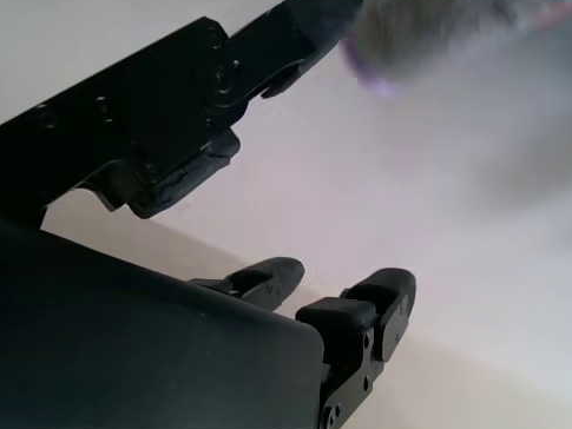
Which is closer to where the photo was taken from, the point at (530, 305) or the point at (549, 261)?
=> The point at (549, 261).
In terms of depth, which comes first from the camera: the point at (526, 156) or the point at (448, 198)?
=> The point at (526, 156).
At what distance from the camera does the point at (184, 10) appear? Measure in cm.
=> About 22.6 cm.
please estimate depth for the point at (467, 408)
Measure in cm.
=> About 48.0 cm.
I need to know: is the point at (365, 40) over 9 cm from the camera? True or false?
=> True.
